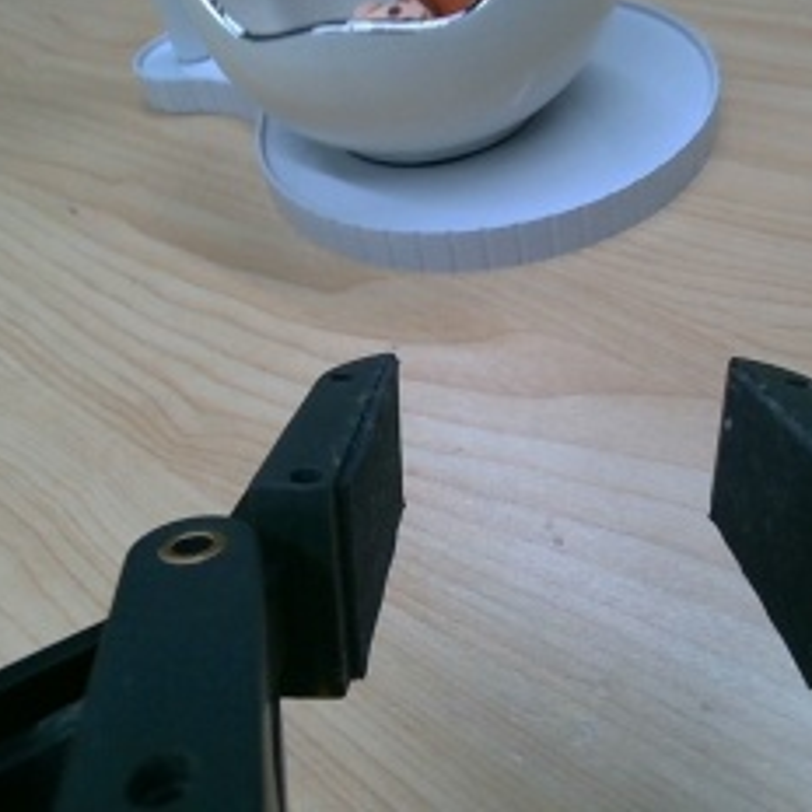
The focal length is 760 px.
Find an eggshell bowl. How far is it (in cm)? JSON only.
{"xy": [411, 92], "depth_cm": 20.6}
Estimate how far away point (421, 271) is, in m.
0.237
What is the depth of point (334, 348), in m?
0.221
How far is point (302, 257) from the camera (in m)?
0.251
